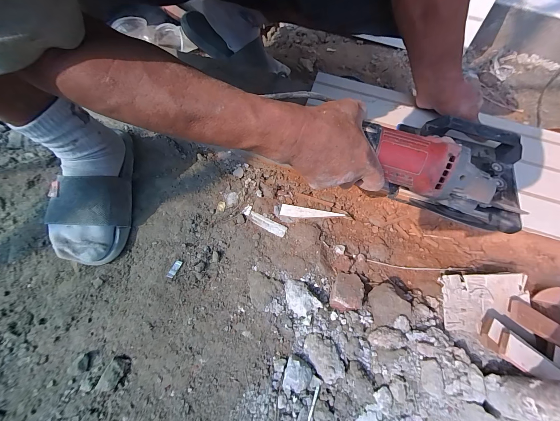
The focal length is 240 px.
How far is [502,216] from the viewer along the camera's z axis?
0.318m

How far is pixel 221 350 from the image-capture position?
32.4 centimetres

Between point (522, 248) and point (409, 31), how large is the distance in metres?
0.412

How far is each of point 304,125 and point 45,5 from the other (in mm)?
191

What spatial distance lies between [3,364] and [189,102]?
45.1cm

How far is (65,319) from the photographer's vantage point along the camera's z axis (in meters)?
0.341

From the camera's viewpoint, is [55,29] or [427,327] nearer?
[55,29]

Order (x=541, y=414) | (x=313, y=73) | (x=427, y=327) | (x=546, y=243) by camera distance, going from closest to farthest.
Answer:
(x=541, y=414)
(x=427, y=327)
(x=546, y=243)
(x=313, y=73)

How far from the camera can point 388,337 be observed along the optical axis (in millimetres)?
306

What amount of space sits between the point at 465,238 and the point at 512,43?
2.405 feet

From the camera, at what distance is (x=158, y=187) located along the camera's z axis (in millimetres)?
441

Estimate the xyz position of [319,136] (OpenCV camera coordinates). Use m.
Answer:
(0.038, -0.070, 0.225)

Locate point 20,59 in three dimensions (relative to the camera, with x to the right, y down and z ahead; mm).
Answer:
(-174, -101, 158)

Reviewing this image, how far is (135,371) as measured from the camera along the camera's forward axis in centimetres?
31.5

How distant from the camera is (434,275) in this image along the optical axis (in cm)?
37.5

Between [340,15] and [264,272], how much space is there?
1.404 ft

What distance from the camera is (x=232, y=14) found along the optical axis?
0.450 m

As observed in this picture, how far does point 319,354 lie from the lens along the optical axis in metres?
0.314

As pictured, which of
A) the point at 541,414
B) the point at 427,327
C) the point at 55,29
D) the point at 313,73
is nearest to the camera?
the point at 55,29

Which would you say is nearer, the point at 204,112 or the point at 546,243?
the point at 204,112

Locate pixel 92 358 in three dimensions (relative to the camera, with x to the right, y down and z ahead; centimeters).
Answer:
(-25.4, 20.1, 32.0)

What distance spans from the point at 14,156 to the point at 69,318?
34.2 centimetres

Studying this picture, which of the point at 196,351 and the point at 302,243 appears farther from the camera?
the point at 302,243
